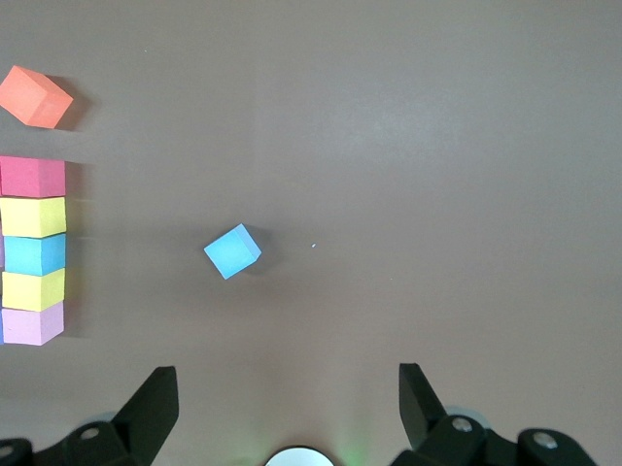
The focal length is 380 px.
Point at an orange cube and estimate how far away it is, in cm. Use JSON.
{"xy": [31, 97], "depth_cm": 55.1}
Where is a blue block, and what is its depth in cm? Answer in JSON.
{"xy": [234, 251], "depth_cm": 58.6}
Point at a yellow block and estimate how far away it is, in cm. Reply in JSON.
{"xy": [26, 291], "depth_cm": 60.2}
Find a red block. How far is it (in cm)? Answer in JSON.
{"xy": [26, 177], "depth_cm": 57.3}
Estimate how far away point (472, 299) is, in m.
0.653
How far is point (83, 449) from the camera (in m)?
0.096
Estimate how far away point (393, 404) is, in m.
0.691
